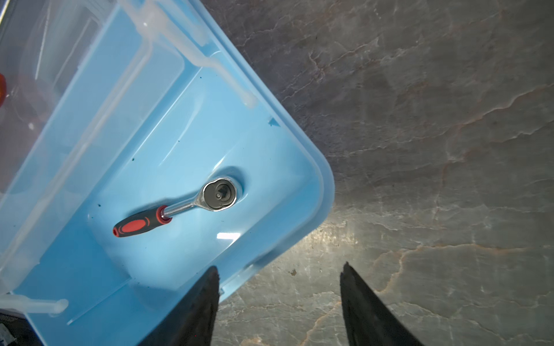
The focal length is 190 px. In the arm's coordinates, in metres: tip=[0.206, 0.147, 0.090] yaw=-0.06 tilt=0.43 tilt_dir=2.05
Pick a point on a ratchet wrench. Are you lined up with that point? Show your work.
Ratchet wrench: pixel (179, 206)
Spot straight below the gripper: (298, 221)
Gap right in the image ~ -0.116 m
Gap up in the image ~ 0.006 m
Image right, in the arm's axes = (cos(yaw), sin(yaw)) = (cos(-0.06), sin(-0.06)) = (0.998, -0.060)
Image up, in the arm's axes = (-sin(yaw), cos(yaw)) = (0.060, 0.998)
Move = gap right * image right + gap up * image up = -0.116 * (0.998, -0.060) + 0.006 * (0.060, 0.998) = (-0.115, 0.013) m
Target = tip + move = (0.206, 0.147) + (-0.115, 0.013) = (0.091, 0.160) m
Length of the move = sqrt((-0.115)**2 + 0.013**2) = 0.116 m
Lined up (within 0.02 m)? 0.116 >= 0.02, so no
